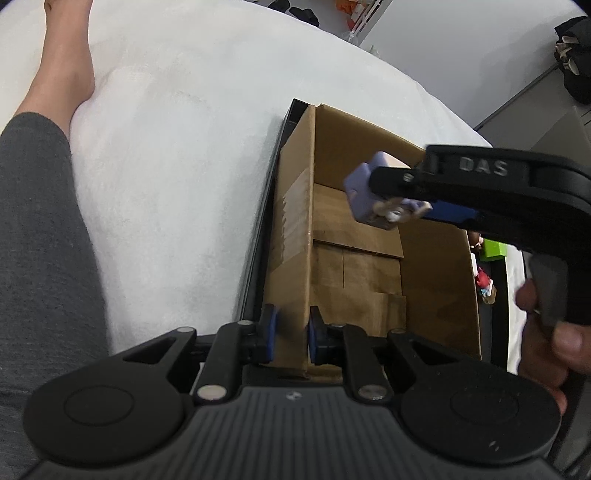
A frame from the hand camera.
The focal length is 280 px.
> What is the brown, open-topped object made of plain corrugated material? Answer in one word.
Box
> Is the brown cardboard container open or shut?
Open at the top
> Looking at this photo, would you say the figurine @ (x=364, y=192) is nearer to the camera than the spot at pixel (x=240, y=418)? True or false?
false
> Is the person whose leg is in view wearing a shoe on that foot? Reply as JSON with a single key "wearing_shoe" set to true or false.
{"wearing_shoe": false}
